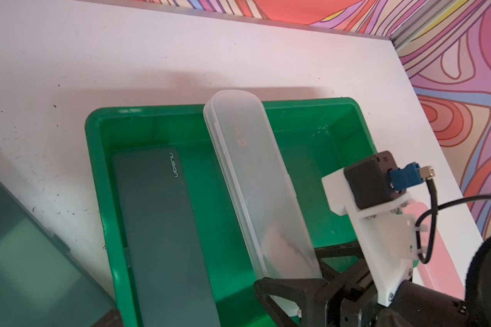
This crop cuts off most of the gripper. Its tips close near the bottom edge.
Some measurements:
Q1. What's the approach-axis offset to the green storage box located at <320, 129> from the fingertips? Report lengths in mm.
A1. Estimated 362 millimetres.

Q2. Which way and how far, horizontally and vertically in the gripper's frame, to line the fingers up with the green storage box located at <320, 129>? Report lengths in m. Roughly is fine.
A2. Go 0.12 metres to the right and 0.04 metres down.

